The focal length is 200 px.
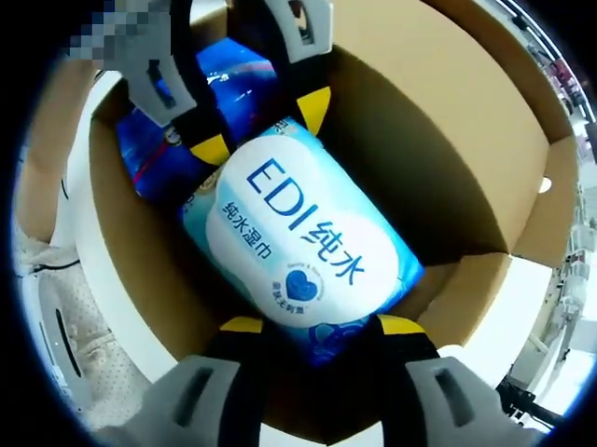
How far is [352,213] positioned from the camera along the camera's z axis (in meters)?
0.096

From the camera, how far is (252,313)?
9.4 centimetres

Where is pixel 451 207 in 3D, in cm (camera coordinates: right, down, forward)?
(8.1, -1.1, 9.5)

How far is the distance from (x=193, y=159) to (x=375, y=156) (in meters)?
0.123

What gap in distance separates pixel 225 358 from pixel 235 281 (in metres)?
0.041

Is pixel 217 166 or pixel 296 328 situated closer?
pixel 296 328

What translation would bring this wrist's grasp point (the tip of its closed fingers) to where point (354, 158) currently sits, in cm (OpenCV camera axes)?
(1.9, -10.8, 1.6)

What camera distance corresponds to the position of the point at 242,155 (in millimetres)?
93

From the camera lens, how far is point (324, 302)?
8.8cm

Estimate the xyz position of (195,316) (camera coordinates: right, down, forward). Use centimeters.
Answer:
(-6.4, 4.8, 8.3)

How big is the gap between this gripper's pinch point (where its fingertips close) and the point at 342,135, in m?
0.124

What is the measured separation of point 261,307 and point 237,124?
0.118 meters

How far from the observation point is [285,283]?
0.289 ft

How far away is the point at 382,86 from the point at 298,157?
0.195ft

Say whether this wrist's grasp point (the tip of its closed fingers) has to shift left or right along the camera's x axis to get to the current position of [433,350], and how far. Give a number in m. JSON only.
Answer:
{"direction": "right", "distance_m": 0.038}

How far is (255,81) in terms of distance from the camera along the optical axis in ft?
0.333

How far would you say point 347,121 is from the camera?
0.387ft

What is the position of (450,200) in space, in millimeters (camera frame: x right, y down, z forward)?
(79, -15, 93)

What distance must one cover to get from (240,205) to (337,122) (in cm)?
9.2

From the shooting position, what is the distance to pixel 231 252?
8.9 centimetres

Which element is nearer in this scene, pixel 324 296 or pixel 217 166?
pixel 324 296

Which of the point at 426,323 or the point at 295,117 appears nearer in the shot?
the point at 426,323

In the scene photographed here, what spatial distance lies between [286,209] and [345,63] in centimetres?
8.8

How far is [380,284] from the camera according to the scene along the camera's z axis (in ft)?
0.305
